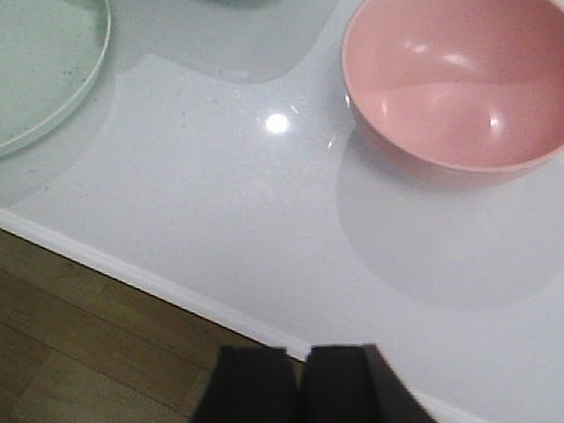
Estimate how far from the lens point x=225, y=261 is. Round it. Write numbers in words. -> Thirty-five centimetres
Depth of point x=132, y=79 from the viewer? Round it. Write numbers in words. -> Forty centimetres
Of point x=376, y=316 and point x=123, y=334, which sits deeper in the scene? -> Point x=123, y=334
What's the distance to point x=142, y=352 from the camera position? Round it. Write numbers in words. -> One hundred eleven centimetres
